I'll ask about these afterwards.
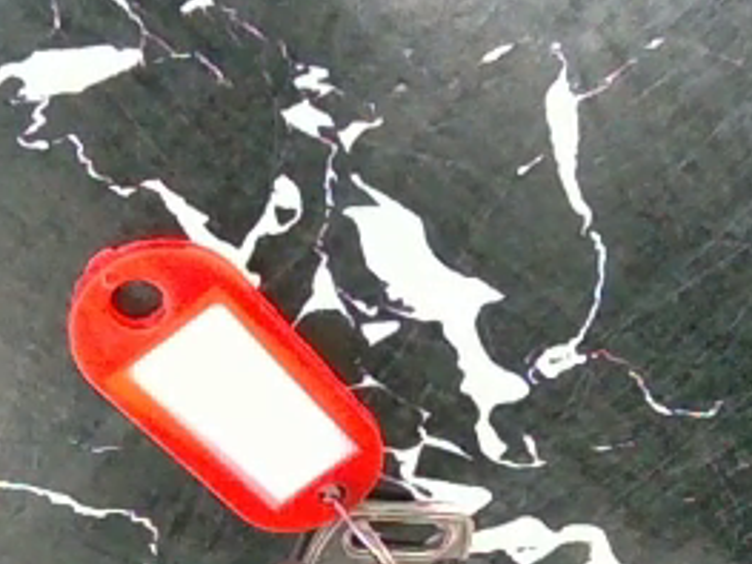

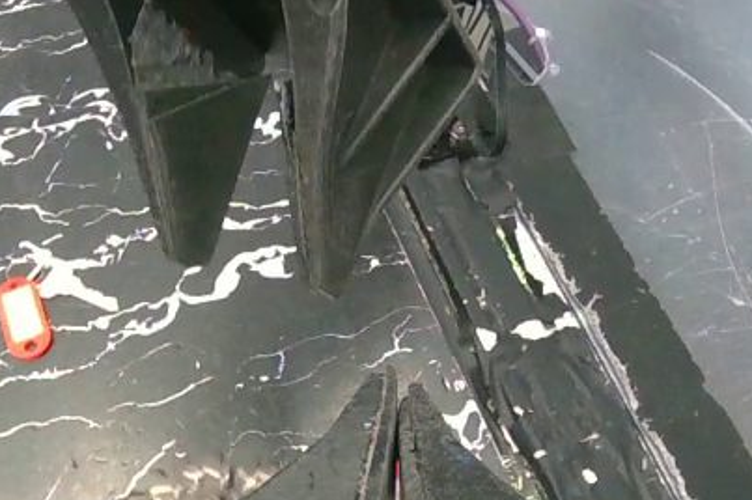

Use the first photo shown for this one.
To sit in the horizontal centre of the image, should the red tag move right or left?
Right.
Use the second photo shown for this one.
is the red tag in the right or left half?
Left.
